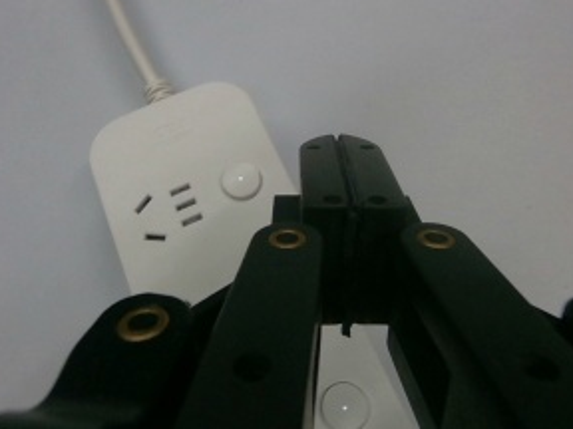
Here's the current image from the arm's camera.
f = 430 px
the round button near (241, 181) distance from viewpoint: 16.4 centimetres
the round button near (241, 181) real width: 1.5 centimetres
